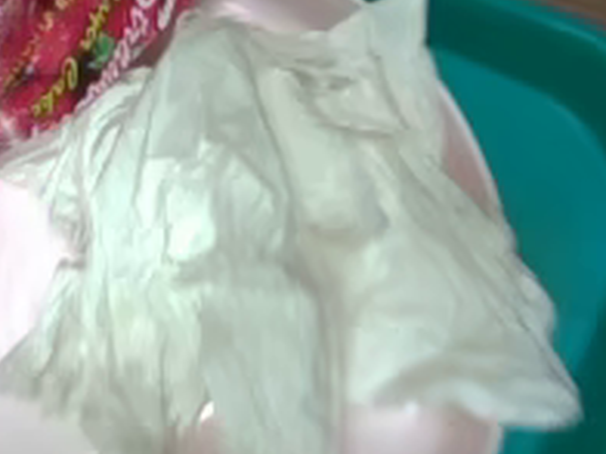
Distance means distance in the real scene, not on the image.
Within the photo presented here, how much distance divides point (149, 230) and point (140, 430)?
0.160 feet

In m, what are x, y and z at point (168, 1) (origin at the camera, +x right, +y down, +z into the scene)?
(-0.031, -0.052, 0.229)

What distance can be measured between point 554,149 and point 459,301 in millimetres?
54

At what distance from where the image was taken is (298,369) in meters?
0.226

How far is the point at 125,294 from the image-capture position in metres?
0.233

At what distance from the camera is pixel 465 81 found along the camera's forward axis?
25.3cm

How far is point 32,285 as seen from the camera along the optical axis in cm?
24.1

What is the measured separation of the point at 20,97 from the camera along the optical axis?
0.755 feet

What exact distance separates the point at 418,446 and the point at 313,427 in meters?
0.022

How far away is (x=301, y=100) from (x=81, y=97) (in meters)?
0.053

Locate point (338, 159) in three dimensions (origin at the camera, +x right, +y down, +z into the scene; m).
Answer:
(0.007, -0.015, 0.219)

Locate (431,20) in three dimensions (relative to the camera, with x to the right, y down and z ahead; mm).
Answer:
(29, -49, 248)

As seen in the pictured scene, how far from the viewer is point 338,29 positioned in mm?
228

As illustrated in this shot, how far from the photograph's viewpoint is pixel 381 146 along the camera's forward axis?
223 millimetres

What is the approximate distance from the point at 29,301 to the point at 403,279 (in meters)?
0.089

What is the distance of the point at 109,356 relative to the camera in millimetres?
235

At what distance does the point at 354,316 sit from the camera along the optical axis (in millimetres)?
227
